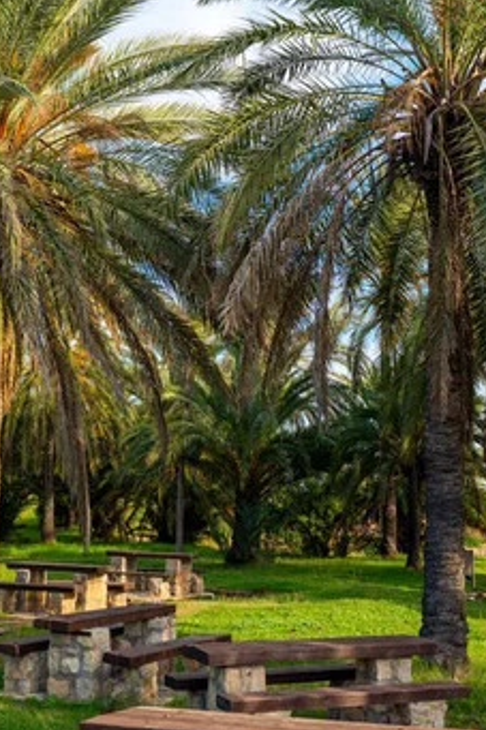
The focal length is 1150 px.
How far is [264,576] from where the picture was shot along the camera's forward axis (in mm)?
22736

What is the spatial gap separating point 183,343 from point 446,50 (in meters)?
4.82

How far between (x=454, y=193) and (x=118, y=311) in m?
5.04

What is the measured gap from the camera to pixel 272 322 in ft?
40.3

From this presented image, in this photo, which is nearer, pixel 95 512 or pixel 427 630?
pixel 427 630

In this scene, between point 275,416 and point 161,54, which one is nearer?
point 161,54

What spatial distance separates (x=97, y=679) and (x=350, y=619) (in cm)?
512

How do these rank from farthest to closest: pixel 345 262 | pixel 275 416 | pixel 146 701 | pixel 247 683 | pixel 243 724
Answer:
pixel 275 416
pixel 345 262
pixel 146 701
pixel 247 683
pixel 243 724

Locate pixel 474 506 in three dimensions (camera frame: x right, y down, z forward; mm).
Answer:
(5759, 3509, 28815)

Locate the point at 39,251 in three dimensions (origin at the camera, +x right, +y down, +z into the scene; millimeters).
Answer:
(-2338, -1308, 13280)

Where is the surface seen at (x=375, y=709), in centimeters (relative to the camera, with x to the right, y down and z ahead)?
(91, 235, 800)

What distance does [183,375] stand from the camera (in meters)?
14.2

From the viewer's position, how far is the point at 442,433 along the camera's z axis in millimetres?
11345

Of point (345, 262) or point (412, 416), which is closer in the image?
point (345, 262)

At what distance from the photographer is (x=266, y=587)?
2005cm

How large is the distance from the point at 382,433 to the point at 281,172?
1580 centimetres

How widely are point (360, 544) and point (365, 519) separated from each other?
90 centimetres

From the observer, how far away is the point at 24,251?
1259 cm

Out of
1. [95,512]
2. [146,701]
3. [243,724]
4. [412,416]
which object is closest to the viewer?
[243,724]

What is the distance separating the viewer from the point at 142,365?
14393mm

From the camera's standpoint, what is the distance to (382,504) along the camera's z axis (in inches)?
1201

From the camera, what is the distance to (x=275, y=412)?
27252 millimetres

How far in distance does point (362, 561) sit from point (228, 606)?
1234 centimetres
